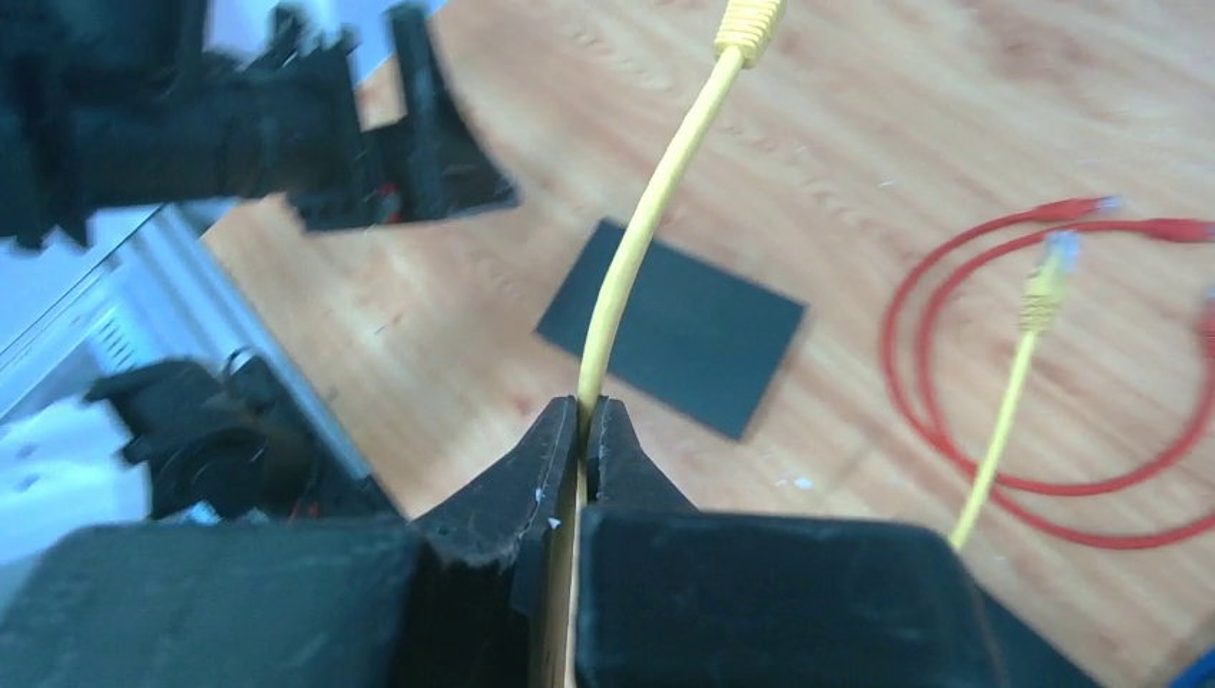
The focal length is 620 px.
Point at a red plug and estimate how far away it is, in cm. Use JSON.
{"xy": [1065, 211], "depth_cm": 39.7}
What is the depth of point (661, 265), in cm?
42.6
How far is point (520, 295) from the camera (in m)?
0.473
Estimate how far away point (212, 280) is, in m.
0.545
